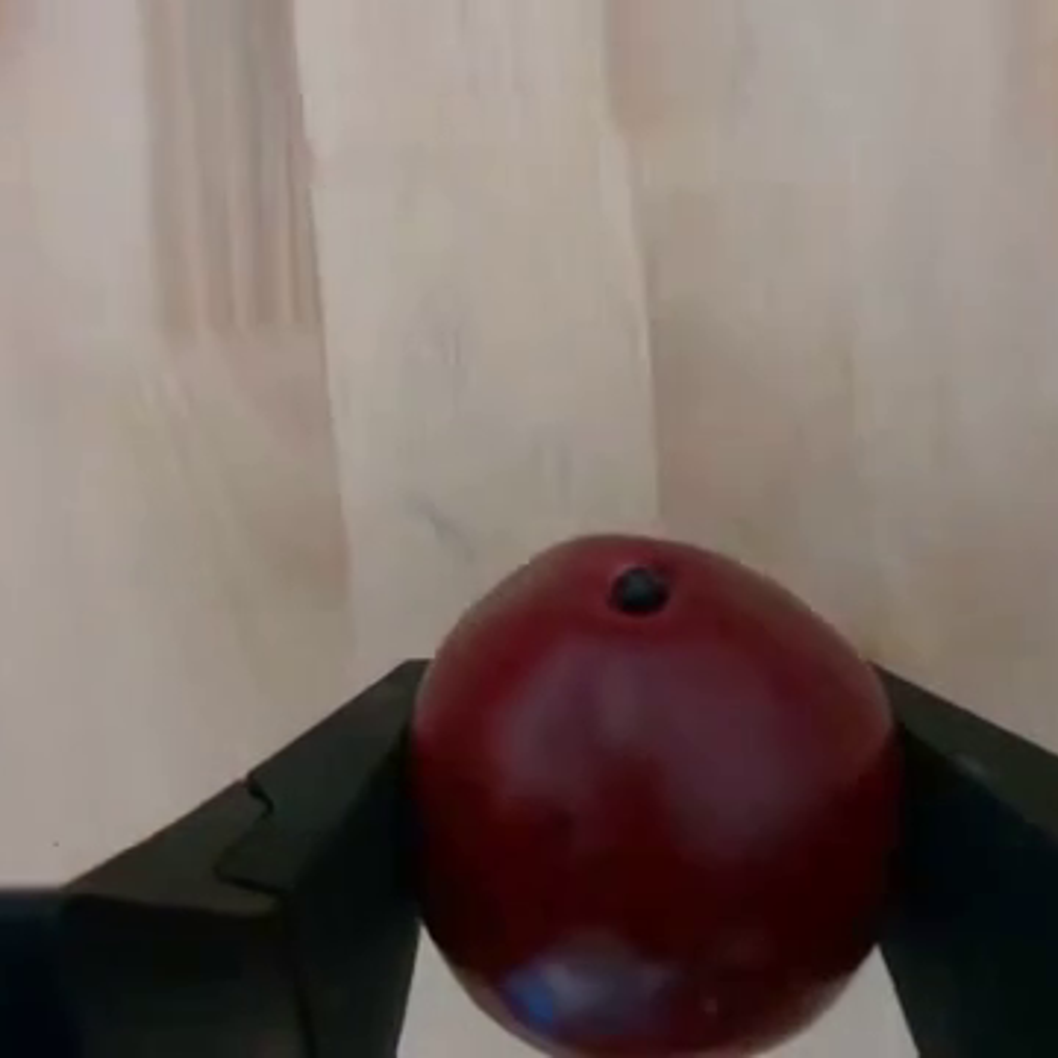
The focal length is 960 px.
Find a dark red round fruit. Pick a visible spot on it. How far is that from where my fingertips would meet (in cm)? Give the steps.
Where the fingertips would meet: pixel (629, 699), depth ≈ 10.9 cm
Dark red round fruit: pixel (656, 765), depth ≈ 7.4 cm
Forward = object depth - fingertip depth = 7.4 - 10.9 = -3.5 cm
Right of the fingertips ≈ -0.1 cm
Down from the fingertips ≈ -0.1 cm
Distance = sqrt(forward^2 + right^2 + down^2) = sqrt((-3.5)^2 + (-0.1)^2 + (-0.1)^2) = 3.5 cm
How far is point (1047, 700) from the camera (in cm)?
12.5
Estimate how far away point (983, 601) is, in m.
0.13
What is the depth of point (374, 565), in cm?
14.4
